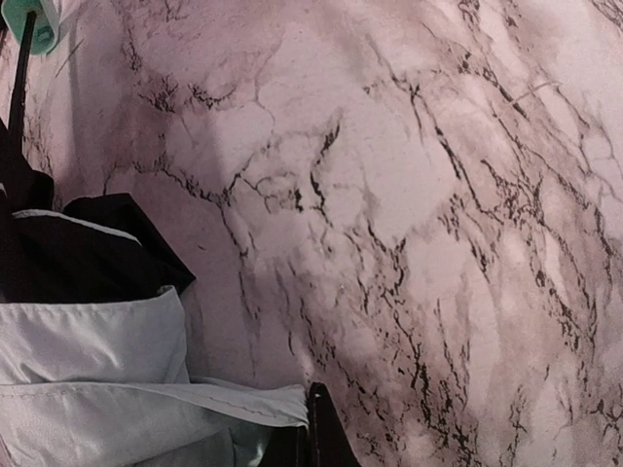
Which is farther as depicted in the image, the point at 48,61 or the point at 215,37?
the point at 48,61

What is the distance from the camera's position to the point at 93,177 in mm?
128

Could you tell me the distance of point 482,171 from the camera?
8.7cm

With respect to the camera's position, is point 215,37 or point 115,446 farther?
point 215,37

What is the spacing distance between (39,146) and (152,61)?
0.090 metres

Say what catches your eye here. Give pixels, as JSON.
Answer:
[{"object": "handle", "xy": [40, 28]}]

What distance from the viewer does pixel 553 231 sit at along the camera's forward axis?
80 millimetres

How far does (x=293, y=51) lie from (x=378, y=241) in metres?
0.071

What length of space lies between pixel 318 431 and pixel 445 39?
12.0 cm

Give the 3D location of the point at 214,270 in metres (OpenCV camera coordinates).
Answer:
(-0.029, 0.013, 0.108)

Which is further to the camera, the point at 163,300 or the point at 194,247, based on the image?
the point at 194,247

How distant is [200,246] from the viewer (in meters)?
0.110

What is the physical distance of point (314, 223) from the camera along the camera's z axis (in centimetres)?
10.0

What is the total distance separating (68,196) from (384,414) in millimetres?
161

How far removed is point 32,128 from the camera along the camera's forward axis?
0.490ft

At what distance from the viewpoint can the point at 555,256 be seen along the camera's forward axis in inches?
3.14

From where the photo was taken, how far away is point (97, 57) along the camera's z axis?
135 millimetres

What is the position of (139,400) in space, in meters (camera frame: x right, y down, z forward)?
(-0.041, 0.042, 0.070)
